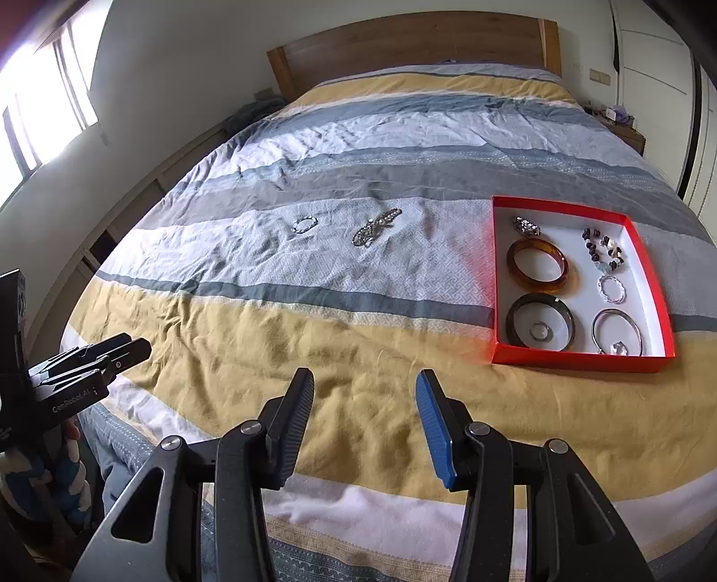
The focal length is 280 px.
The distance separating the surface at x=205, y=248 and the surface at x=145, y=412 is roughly 31.6 cm.
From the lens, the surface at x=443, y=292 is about 28.1 cm away.
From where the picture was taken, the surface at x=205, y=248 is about 45.3 cm away.
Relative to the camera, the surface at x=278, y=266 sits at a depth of 35.7 cm.
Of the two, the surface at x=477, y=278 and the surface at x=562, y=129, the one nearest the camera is the surface at x=477, y=278.
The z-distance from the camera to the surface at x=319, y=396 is 23.9 cm.
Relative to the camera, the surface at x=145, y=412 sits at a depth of 25.9 cm.
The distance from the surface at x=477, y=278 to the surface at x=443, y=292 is 4.1 cm.
